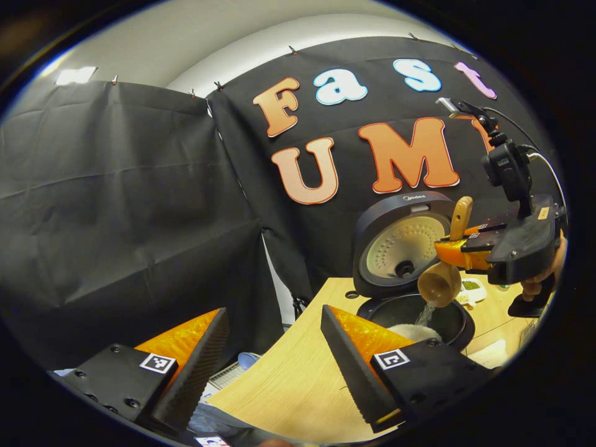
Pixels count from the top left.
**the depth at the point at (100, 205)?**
36.7cm

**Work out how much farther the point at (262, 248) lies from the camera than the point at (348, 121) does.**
41.0cm

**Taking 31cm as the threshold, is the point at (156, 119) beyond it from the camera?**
Yep

